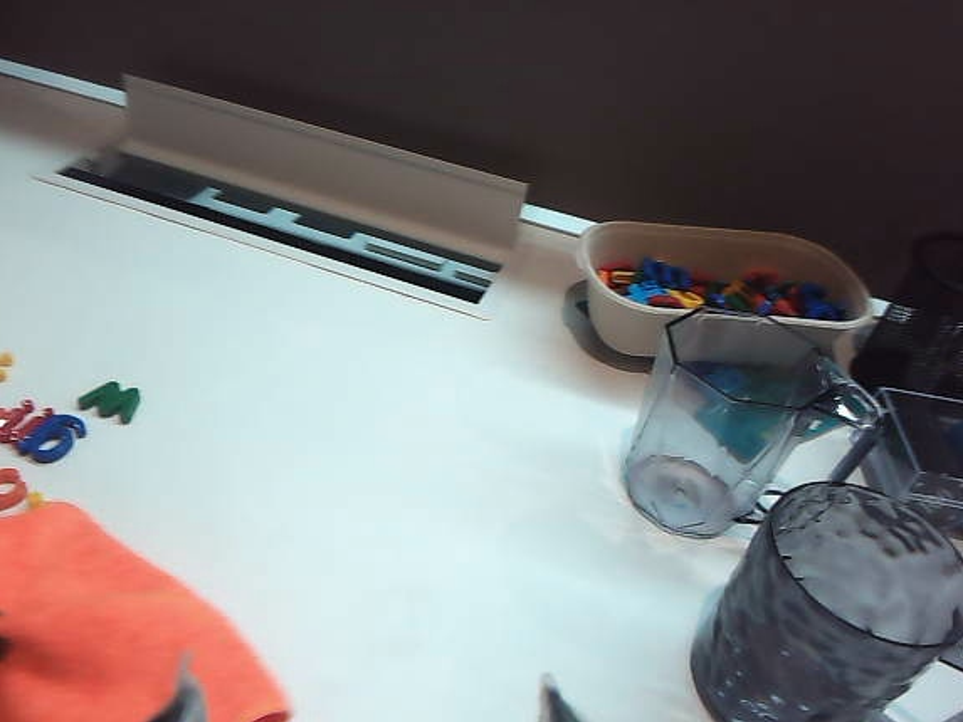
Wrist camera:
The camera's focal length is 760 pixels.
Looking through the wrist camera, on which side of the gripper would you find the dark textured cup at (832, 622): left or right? right
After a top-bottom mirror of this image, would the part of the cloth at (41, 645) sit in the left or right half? left
